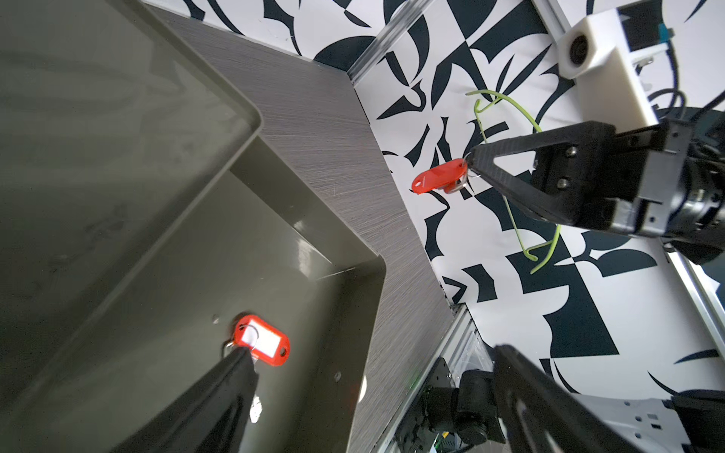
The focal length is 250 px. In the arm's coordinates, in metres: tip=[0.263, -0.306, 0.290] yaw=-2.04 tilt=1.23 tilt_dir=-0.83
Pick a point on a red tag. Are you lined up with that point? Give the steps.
Red tag: at (255, 335)
Spot straight below the gripper: (237, 382)
Error right in the image ≈ 0.003 m
Error up in the image ≈ 0.027 m
Image right, in the arm's axes = (cos(yaw), sin(yaw)) = (cos(-2.04), sin(-2.04)) = (-0.452, -0.892)
Image up, in the arm's axes = (-sin(yaw), cos(yaw)) = (0.892, -0.452)
Move = error right × image right + error up × image up = 0.003 × (-0.452, -0.892) + 0.027 × (0.892, -0.452) = (0.023, -0.015) m
Goal = tip + move = (0.263, -0.306) + (0.023, -0.015) = (0.286, -0.321) m
Distance to move = √(0.023² + (-0.015)²) = 0.027 m
Lined up (within 0.02 m)? 0.027 ≥ 0.02, so no
